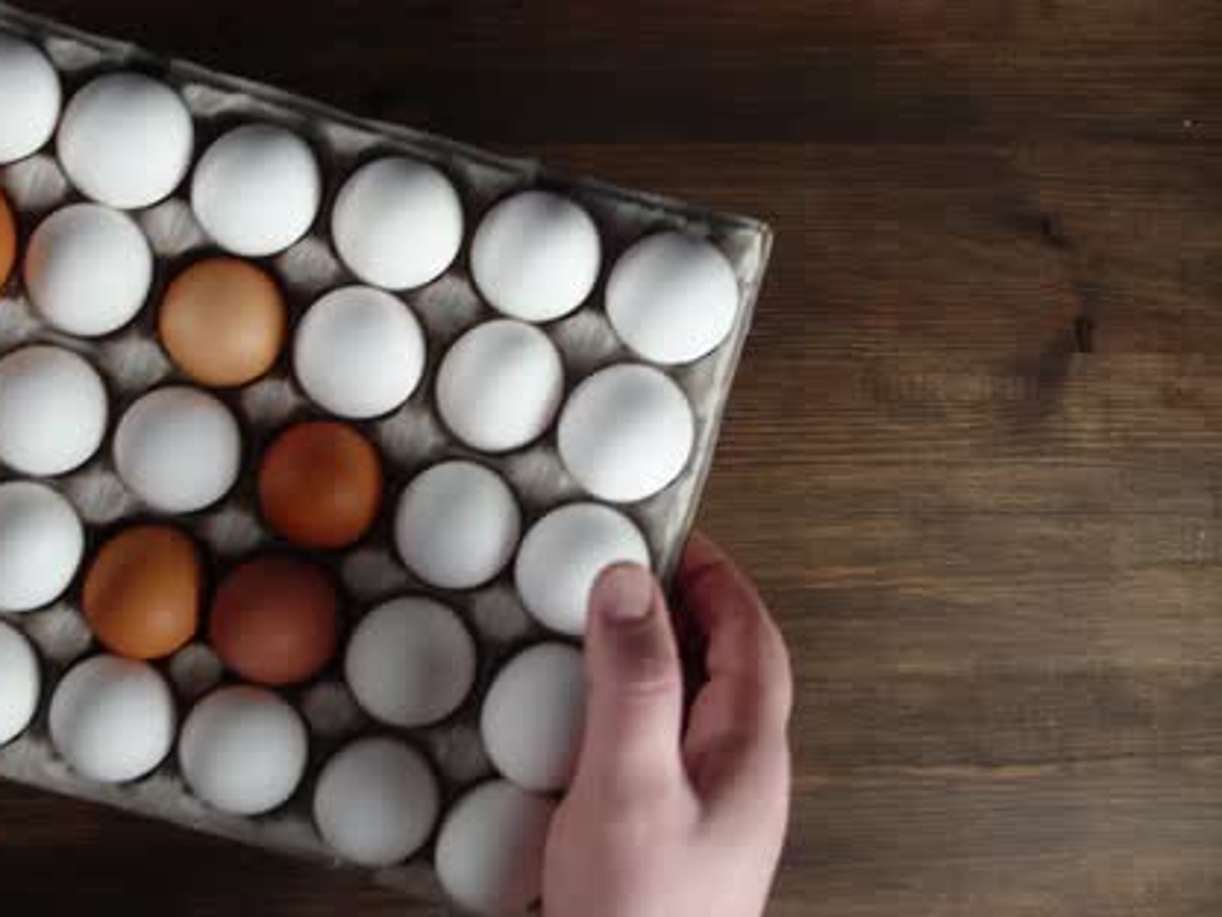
[request] camera to the spot at pixel 829,16 longer than camera to the white egg at 536,718? (yes/no)
[reply] Yes.
[request] From where this photo was taken, how far away is the spot at pixel 735,263? Use inches.
[reply] 27.0 inches.
[request] In this picture, how far from the camera is the spot at pixel 1088,171? Use inches.
[reply] 31.3 inches.
[request] Tell me how far into the scene the spot at pixel 245,580 sits, measured from the camera. Use inches.
[reply] 27.1 inches.
[request] What is the true 3D distance from the spot at pixel 1088,171 to the white egg at 536,718? Use inches.
[reply] 12.0 inches.
[request] How far apart, point to point, are the spot at pixel 245,580 and the spot at pixel 735,263? Use inches.
[reply] 7.2 inches.
